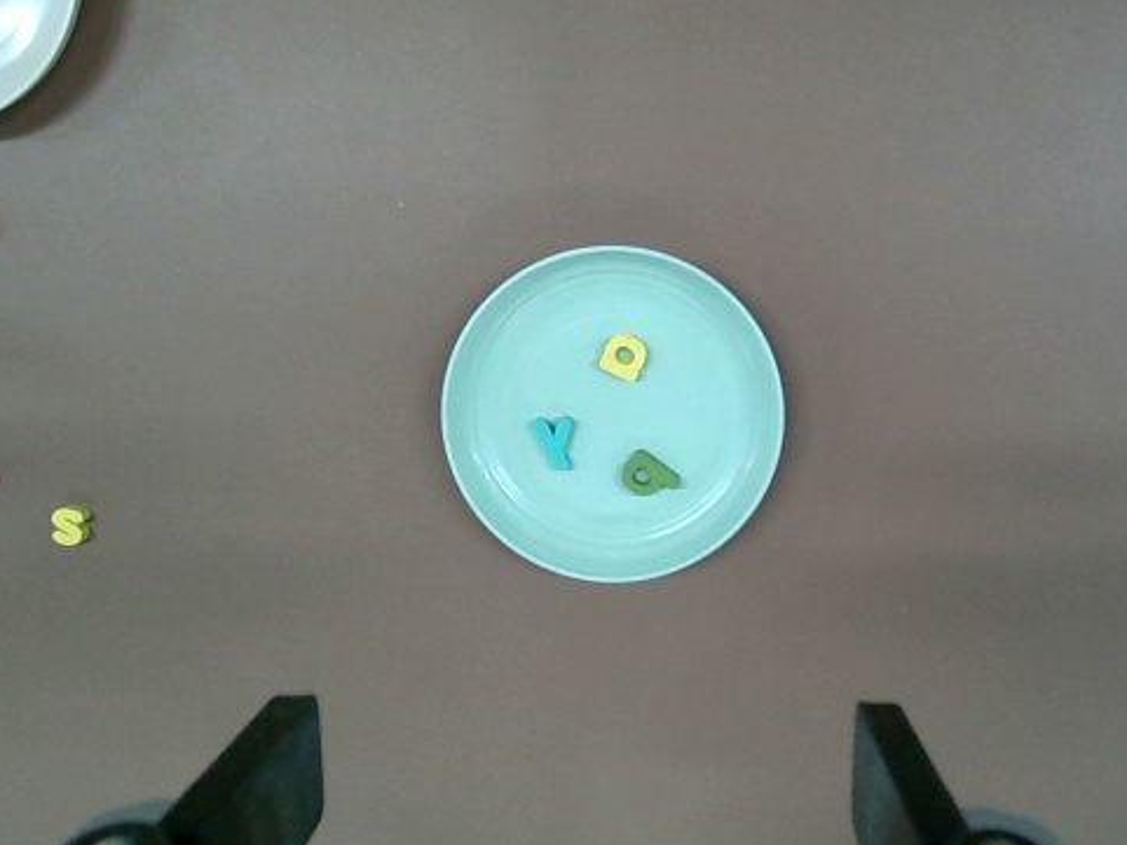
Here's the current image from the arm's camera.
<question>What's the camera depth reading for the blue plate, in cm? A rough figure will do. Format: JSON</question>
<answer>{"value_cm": 56}</answer>
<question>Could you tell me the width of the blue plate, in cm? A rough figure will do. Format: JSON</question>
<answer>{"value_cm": 20}</answer>
